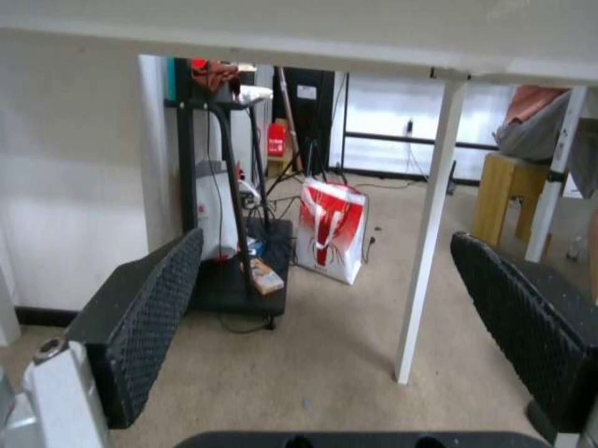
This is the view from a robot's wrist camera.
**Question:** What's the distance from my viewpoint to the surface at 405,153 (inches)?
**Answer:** 116.8 inches

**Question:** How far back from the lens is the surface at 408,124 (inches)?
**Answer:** 114.7 inches

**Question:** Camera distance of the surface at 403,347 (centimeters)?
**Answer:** 90.6 centimeters

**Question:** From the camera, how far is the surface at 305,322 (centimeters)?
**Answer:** 116.0 centimeters

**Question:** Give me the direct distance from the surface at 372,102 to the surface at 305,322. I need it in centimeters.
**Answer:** 215.9 centimeters

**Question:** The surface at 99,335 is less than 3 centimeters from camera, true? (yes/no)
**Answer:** No

